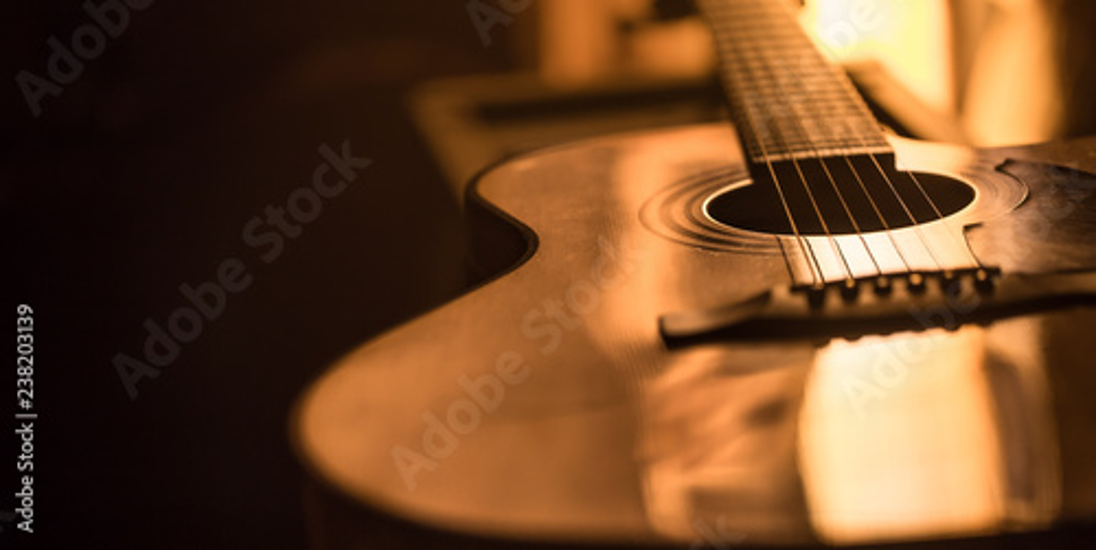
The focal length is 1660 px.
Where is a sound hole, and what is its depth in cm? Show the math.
Pixel: (838, 198)
Edge pixels: (709, 202), (972, 193)
Size in pixels = √((972 - 709)² + (202 - 193)²) = 263 px
True size ≈ 10.0 cm
Depth = focal length × true size / size in pixels = 1660 × 10.0 / 263 = 63.1 cm
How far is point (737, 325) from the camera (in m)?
0.508
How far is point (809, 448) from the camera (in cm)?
44.4
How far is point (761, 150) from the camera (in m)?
0.638
